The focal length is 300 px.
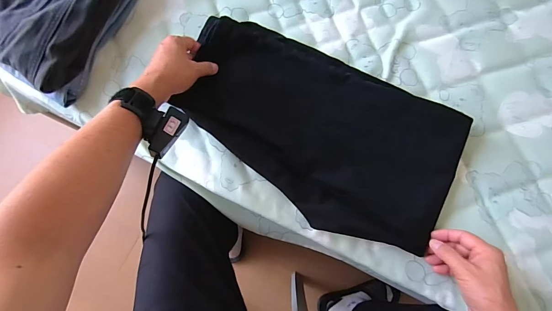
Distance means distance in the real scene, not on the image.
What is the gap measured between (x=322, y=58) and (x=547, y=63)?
453mm

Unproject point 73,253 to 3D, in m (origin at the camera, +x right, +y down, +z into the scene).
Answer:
(-0.188, 0.091, 0.280)

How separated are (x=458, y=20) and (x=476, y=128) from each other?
0.226 metres

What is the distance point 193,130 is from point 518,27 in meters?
0.670

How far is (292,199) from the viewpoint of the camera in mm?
495

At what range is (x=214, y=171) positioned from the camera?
0.531m

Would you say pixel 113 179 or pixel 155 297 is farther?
pixel 155 297

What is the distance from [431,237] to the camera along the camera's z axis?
19.15 inches

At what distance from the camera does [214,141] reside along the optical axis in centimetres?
54.0

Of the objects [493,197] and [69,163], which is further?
[493,197]

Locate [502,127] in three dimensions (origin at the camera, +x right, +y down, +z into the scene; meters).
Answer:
(0.421, -0.051, 0.560)

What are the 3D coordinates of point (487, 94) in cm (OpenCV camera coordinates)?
(39.9, -11.5, 56.8)

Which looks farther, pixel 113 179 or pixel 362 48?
pixel 362 48

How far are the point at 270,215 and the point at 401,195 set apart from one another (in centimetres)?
22.3

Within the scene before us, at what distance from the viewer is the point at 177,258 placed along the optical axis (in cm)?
49.1

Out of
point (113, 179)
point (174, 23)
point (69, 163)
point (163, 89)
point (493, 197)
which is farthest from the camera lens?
point (174, 23)

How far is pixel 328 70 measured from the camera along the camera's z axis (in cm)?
53.3

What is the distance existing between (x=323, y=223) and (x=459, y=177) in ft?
0.841

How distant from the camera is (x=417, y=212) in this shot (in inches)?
19.34

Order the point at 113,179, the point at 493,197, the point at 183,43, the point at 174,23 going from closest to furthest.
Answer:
the point at 113,179, the point at 183,43, the point at 493,197, the point at 174,23

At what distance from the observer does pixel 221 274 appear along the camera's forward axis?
0.524 m

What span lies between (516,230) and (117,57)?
0.773 meters

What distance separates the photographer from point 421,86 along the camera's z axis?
1.872 ft
